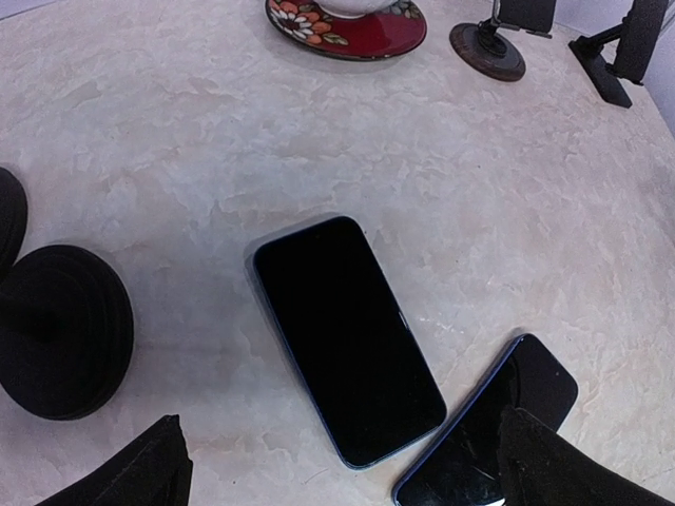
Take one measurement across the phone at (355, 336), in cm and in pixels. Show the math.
True span ~ 7.0 cm
Opposite edges: (296, 365), (401, 314)
Apparent span = sqrt((401 - 296)**2 + (365 - 314)**2) = 117 px
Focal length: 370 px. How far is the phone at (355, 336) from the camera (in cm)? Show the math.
Distance from the camera = focal length * true span / apparent span = 370 * 7.0 / 117 = 22.1 cm
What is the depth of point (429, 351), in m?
0.227
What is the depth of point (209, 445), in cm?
18.6
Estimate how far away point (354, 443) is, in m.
0.194
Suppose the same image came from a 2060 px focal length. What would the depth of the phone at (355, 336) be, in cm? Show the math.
Distance from the camera = focal length * true span / apparent span = 2060 * 7.0 / 117 = 123.2 cm
